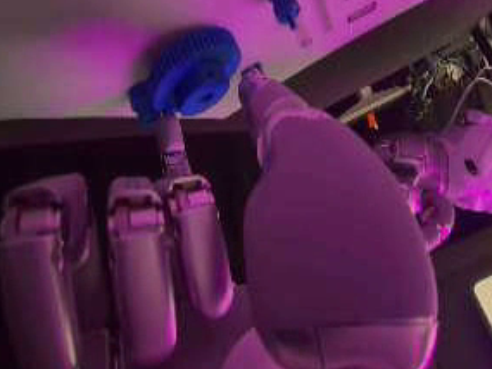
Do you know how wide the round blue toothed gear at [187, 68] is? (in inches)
1.6 in.
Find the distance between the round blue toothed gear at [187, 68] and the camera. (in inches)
5.0 in.
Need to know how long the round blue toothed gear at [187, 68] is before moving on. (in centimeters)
7.4 cm.
